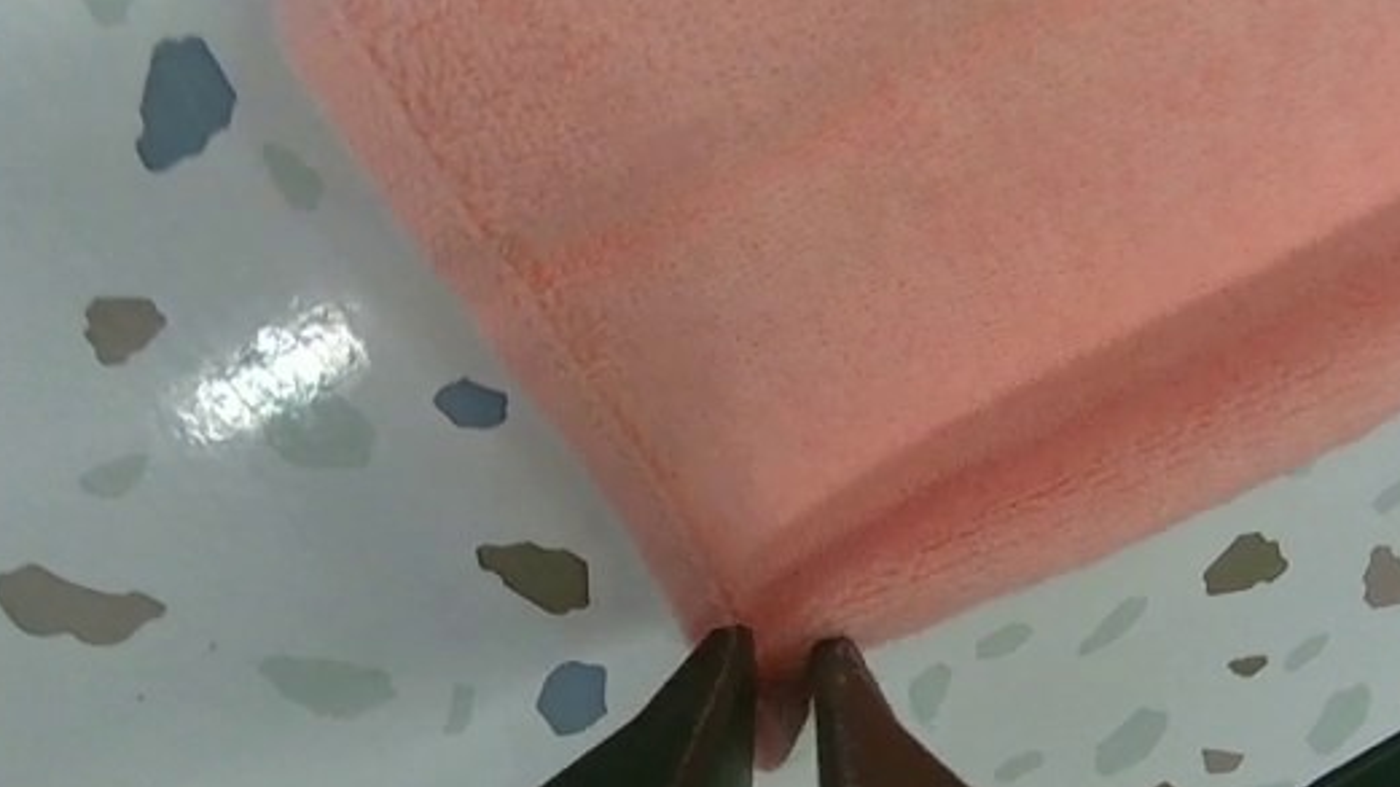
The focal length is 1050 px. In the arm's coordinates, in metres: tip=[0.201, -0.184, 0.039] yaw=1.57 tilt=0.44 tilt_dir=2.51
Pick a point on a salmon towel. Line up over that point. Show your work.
Salmon towel: pixel (939, 200)
Going straight down, the gripper lands at: (753, 575)
Error right in the image ~ 0.029 m
Error up in the image ~ 0.056 m
Image right, in the arm's axes = (cos(yaw), sin(yaw)) = (cos(1.57), sin(1.57)) = (0.001, 1.000)
Image up, in the arm's axes = (-sin(yaw), cos(yaw)) = (-1.000, 0.001)
Move = error right * image right + error up * image up = 0.029 * (0.001, 1.000) + 0.056 * (-1.000, 0.001) = (-0.056, 0.029) m
New position = tip + move = (0.201, -0.184) + (-0.056, 0.029) = (0.145, -0.155) m
Distance to move = sqrt((-0.056)**2 + 0.029**2) = 0.063 m
Lined up before the move (within 0.02 m)? 0.063 >= 0.02, so no
